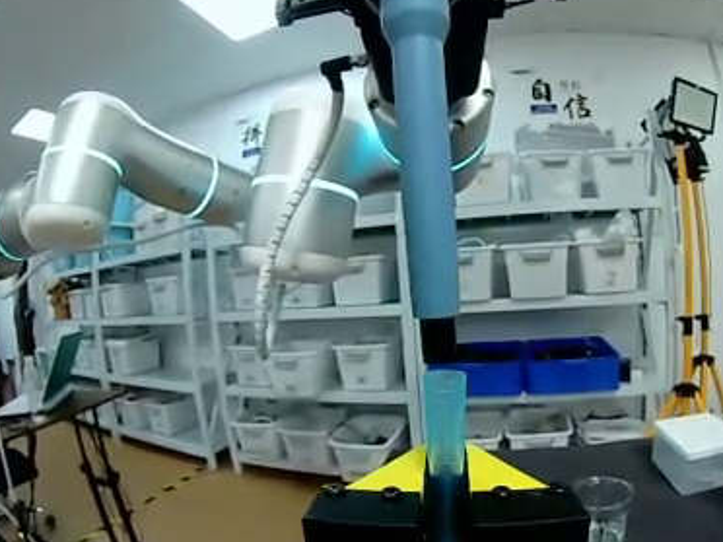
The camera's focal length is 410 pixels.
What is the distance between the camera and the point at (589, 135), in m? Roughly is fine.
From where the picture was taken, the point at (589, 135) is about 2.02 meters away.

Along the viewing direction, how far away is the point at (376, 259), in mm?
The point at (376, 259) lies at roughly 1937 millimeters from the camera.

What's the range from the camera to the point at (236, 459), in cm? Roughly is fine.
The point at (236, 459) is at a depth of 221 centimeters.

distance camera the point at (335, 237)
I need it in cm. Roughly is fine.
The point at (335, 237) has a depth from the camera of 35 centimeters.

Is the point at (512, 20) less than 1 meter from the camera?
nope

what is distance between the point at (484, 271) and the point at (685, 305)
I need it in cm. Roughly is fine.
Going straight from the point at (484, 271) to the point at (685, 305) covers 88 centimeters.

